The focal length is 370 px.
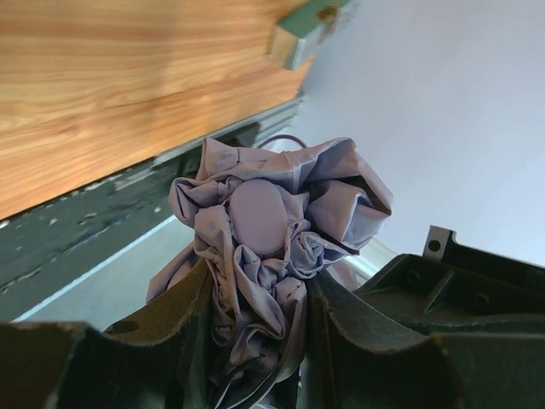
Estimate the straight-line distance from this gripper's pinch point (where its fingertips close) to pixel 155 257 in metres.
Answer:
0.410

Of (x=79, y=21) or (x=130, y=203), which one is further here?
(x=130, y=203)

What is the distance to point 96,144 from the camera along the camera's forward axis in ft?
0.924

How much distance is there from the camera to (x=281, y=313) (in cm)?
9.2

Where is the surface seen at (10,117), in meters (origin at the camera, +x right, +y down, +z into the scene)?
(-0.148, -0.049, 0.203)

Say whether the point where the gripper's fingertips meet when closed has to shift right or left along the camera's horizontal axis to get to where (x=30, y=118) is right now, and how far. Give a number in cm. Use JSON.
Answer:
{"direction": "left", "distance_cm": 14.0}

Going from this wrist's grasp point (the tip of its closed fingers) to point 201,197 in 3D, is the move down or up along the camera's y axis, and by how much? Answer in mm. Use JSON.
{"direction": "up", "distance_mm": 21}

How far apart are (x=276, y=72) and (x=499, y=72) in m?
0.360

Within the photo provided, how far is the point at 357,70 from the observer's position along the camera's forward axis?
0.676 m

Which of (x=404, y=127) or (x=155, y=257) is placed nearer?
(x=155, y=257)

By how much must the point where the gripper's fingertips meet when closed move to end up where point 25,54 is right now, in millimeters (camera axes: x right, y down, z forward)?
(-125, -98, 41)

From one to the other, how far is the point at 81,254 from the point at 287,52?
1.080 feet

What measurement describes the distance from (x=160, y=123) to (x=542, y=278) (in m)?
0.309

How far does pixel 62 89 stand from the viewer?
22.3cm

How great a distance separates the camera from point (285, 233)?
98mm

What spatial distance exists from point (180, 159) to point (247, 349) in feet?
1.176

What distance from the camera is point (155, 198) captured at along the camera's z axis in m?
0.421

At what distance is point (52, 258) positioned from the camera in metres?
0.310

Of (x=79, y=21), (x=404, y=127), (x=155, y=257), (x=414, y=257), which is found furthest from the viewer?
(x=404, y=127)

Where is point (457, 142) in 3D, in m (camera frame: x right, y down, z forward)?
(0.328, -0.109, 0.657)

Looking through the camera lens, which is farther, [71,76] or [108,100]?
[108,100]

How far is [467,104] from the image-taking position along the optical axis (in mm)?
626

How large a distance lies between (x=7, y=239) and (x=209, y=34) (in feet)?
0.767

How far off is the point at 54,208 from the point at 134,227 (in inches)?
5.37

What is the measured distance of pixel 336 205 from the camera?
122 mm

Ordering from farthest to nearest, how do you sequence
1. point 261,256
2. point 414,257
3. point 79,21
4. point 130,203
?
point 130,203 → point 79,21 → point 414,257 → point 261,256

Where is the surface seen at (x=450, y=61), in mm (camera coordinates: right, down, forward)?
(294, -235, 611)
